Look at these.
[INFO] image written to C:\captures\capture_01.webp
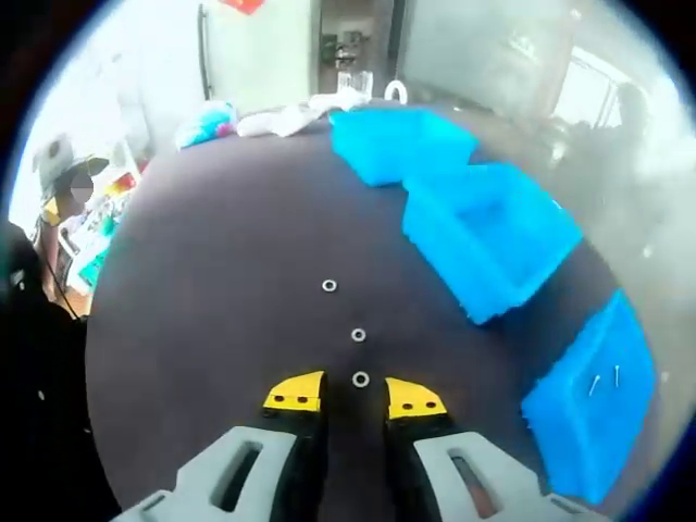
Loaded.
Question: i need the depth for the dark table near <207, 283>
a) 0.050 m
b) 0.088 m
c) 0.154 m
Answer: c

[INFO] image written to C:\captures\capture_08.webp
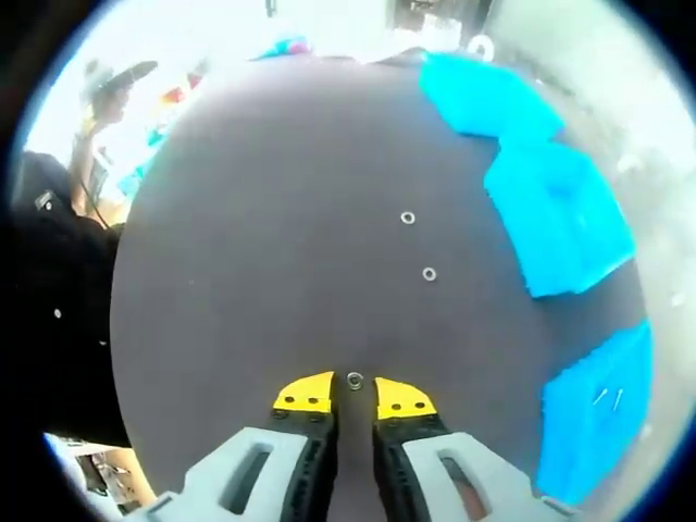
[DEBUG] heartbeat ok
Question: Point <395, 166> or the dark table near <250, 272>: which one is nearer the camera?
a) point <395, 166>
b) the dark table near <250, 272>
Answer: b

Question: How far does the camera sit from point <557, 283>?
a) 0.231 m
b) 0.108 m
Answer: b

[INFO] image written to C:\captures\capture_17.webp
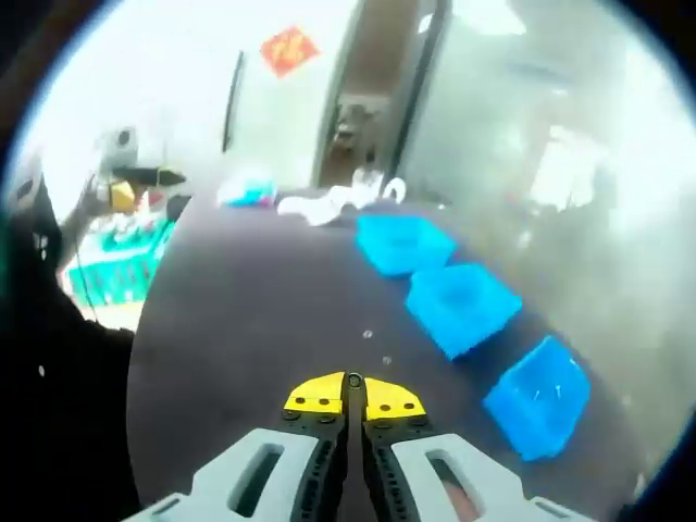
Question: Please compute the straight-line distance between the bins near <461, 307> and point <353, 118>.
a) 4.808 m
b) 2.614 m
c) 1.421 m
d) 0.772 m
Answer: c

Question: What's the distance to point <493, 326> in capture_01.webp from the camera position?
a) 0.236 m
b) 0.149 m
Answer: b

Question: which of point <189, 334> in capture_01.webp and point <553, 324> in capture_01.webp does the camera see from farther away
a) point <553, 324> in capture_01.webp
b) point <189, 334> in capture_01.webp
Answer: a

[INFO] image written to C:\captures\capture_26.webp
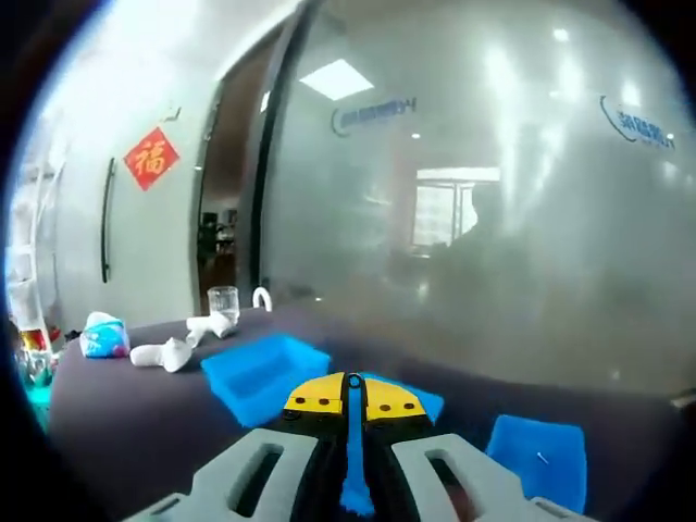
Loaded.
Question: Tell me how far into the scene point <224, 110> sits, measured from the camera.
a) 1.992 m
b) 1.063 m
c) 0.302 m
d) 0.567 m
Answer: b

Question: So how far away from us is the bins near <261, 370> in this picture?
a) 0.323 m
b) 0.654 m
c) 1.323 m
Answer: a

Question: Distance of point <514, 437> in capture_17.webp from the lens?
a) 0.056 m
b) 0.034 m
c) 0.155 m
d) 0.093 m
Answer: c

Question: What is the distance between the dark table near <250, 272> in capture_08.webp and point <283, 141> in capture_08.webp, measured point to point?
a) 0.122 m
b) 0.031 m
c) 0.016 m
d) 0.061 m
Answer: a

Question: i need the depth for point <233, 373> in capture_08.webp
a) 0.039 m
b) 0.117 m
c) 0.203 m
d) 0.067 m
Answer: b

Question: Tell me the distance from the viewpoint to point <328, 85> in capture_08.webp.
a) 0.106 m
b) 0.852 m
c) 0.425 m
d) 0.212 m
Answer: d

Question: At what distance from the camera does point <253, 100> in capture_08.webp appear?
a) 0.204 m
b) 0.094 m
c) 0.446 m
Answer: a

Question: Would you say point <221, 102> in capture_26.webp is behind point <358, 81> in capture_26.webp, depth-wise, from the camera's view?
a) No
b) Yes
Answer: b

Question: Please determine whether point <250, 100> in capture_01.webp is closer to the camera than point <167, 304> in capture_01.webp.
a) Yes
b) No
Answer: b

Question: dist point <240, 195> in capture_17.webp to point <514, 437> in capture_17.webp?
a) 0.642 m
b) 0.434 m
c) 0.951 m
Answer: a

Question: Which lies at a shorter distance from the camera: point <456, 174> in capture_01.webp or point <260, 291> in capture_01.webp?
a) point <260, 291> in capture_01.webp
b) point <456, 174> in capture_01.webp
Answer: a

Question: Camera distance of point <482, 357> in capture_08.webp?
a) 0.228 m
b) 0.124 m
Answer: b

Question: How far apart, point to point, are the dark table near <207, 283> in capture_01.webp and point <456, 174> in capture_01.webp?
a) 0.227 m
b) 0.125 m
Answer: a

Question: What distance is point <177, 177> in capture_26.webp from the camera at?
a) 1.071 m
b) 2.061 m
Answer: a

